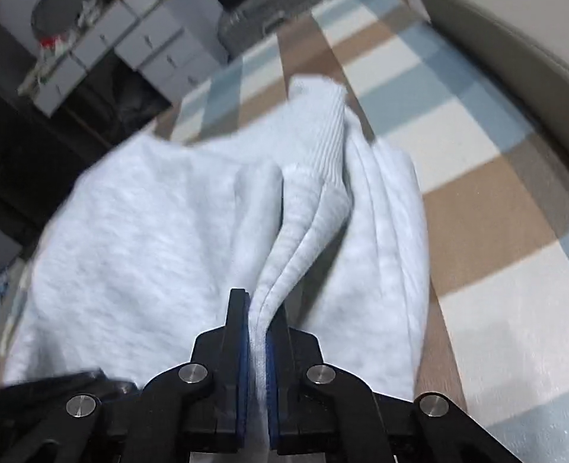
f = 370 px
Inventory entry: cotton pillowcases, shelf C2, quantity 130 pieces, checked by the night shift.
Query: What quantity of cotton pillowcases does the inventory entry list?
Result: 130 pieces
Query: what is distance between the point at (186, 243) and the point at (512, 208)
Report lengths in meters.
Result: 0.165
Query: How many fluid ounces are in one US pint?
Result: 16 fluid ounces
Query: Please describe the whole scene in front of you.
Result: White fabric lies bunched up on a checked surface of blue, brown and cream squares, with a raised fold running down to your black gripper. The background at the upper left is darker and blurry, with some pale, boxy shapes. A plain greyish-beige surface runs along the upper right edge.
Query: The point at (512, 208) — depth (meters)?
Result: 0.161
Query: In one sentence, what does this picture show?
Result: A black gripper is at a crumpled piece of white fabric lying on a cloth patterned with blue, brown and cream squares.
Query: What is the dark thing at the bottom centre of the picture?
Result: Your black gripper
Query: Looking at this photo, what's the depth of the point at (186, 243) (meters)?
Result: 0.172
